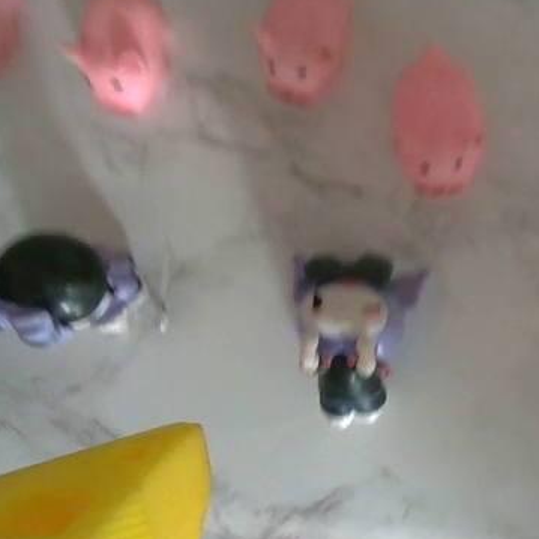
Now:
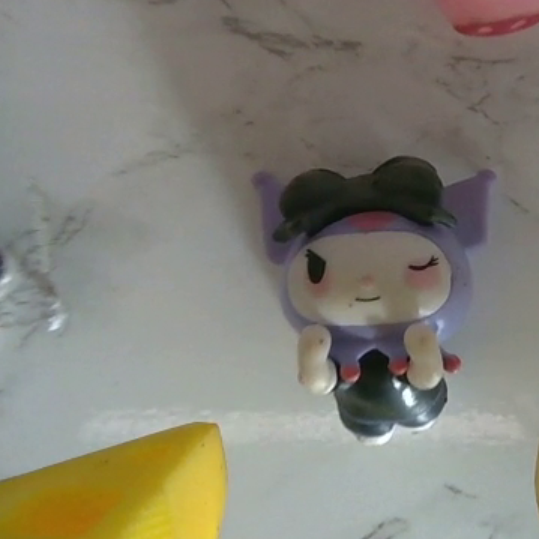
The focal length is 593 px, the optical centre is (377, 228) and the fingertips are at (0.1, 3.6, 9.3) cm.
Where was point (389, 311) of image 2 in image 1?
[352, 328]
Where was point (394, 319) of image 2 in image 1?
[354, 334]
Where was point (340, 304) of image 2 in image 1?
[326, 320]
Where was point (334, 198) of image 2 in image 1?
[332, 269]
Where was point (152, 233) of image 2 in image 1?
[228, 281]
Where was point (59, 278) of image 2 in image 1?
[169, 300]
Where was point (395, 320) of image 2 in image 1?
[354, 335]
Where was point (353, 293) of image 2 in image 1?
[334, 315]
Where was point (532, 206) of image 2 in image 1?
[450, 293]
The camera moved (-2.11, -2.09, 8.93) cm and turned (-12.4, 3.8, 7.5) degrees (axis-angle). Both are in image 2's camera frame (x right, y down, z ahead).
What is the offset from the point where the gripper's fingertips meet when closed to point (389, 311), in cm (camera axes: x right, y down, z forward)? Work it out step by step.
Same point in image 1: (352, 328)
Lens distortion: small
Without the rotation = (352, 328) rotated by (12.4, -3.8, -7.5) degrees = (318, 204)
Shift in y = 204 - 311 = -107 px
Pixels from centre = 204 - 228 = -24 px
Depth = (focal length * move down - pixels from centre * move ahead) / shift = (593 * (-2.09) - (-24) * 8.93) / (-107) = (-1239.37 - (-214.32)) / (-107) = -1025.05 / (-107) = 9.6 cm
Right of the camera = (x - centre x) * depth / focal length = (389 - 377) * 9.6 / 593 = 0.2 cm
Down from the camera = (y - centre y) * depth / focal length = (311 - 228) * 9.6 / 593 = 1.3 cm
Offset = (right, down, depth) - fingertips = (0.2, 1.3, 9.6) - (0.1, 3.6, 9.3) = (0.1, -2.3, 0.3) cm
Is that point where the fingertips would close? no
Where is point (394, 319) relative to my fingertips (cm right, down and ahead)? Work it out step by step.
Same point in image 1: (354, 334)
Lens distortion: small
Without the rotation = (354, 334) rotated by (12.4, -3.8, -7.5) degrees = (321, 210)
Shift in y = 210 - 319 = -109 px
Pixels from centre = 210 - 228 = -18 px
Depth = (focal length * move down - pixels from centre * move ahead) / shift = (593 * (-2.09) - (-18) * 8.93) / (-109) = (-1239.37 - (-160.74)) / (-109) = -1078.63 / (-109) = 9.9 cm
Right of the camera = (x - centre x) * depth / focal length = (394 - 377) * 9.9 / 593 = 0.3 cm
Down from the camera = (y - centre y) * depth / focal length = (319 - 228) * 9.9 / 593 = 1.5 cm
Offset = (right, down, depth) - fingertips = (0.3, 1.5, 9.9) - (0.1, 3.6, 9.3) = (0.2, -2.1, 0.6) cm
Is that point where the fingertips would close? maybe
